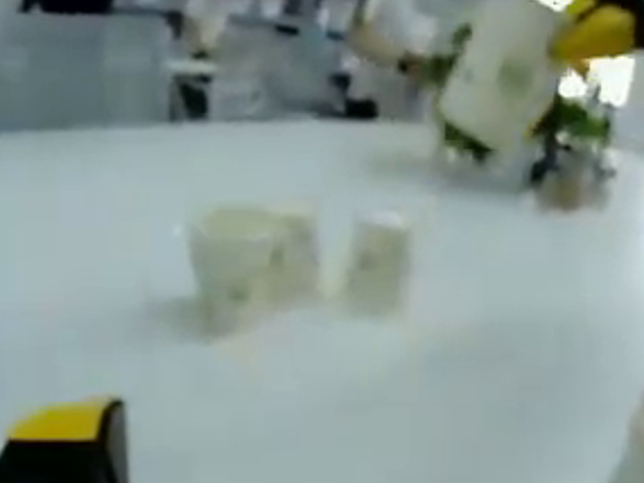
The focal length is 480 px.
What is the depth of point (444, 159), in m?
1.12
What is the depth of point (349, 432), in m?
0.27
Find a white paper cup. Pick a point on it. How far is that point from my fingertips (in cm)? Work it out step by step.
Where the fingertips would meet: pixel (377, 384), depth ≈ 12.4 cm
White paper cup: pixel (378, 265), depth ≈ 39.4 cm
Forward = object depth − fingertip depth = 39.4 − 12.4 = 27.0 cm
Right of the fingertips ≈ -0.5 cm
Down from the fingertips ≈ 0.4 cm
Straight-line distance = √(forward² + right² + down²) = √(27.0² + (-0.5)² + 0.4²) = 27.0 cm
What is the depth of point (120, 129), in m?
0.95
